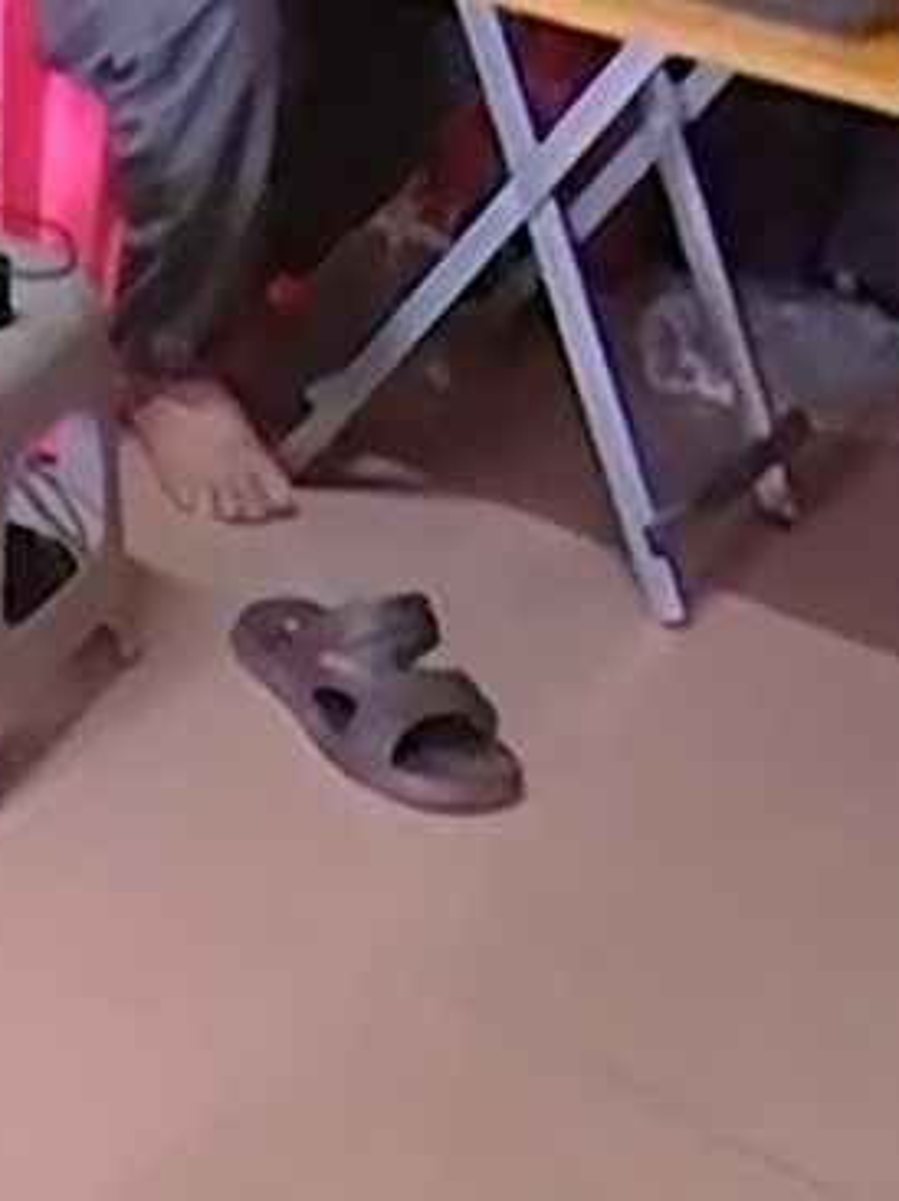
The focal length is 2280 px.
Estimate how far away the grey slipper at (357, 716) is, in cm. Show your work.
Opposite edges: (237, 616), (520, 799)
Physical size across the line of sight ~ 23.2 cm
Size in the image = sqrt((520 - 237)**2 + (799 - 616)**2) = 337 px
Distance = focal length * physical size / size in the image = 2280 * 23.2 / 337 = 157.0 cm
